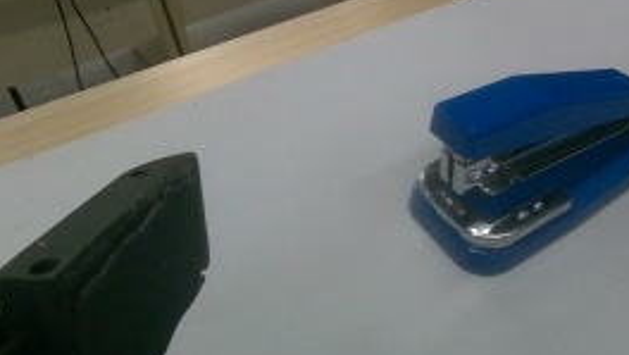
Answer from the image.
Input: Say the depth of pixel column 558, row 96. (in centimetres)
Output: 18.7 cm
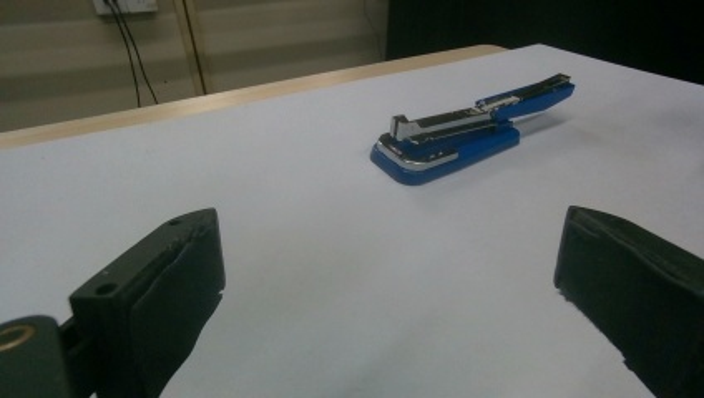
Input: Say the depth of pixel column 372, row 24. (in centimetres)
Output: 165.6 cm
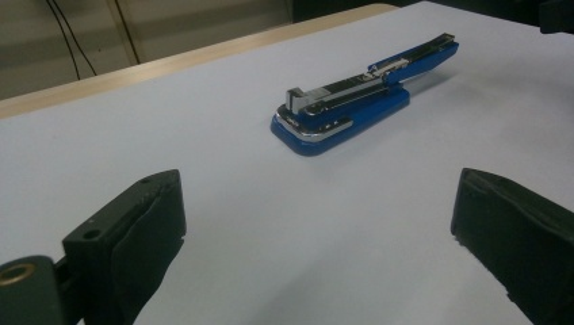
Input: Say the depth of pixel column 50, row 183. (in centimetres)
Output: 20.6 cm
